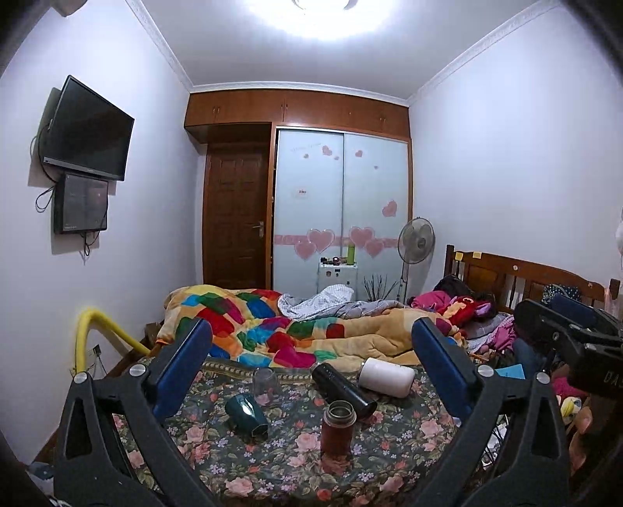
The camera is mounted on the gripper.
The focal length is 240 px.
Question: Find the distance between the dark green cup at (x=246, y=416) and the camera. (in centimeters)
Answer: 38.4 cm

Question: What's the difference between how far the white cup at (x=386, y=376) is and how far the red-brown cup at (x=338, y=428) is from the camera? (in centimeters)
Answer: 18.3 cm

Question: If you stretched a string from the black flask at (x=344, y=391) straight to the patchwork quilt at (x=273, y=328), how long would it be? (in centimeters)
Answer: 62.4 cm

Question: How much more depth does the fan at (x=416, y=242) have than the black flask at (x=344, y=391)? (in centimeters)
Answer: 150.8 cm

